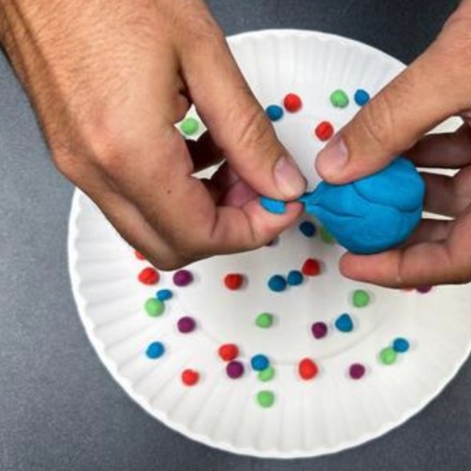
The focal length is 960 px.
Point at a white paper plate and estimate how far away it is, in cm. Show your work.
Location: (294, 308)
Edge pixels: (255, 452), (314, 33)
Apparent span = √((314 - 255)² + (452 - 33)²) = 423 px
Physical span ≈ 21.3 cm
Depth = focal length × physical span / apparent span = 960 × 21.3 / 423 = 48.3 cm
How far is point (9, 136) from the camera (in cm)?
51.7
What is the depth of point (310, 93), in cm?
49.6
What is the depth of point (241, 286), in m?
0.483
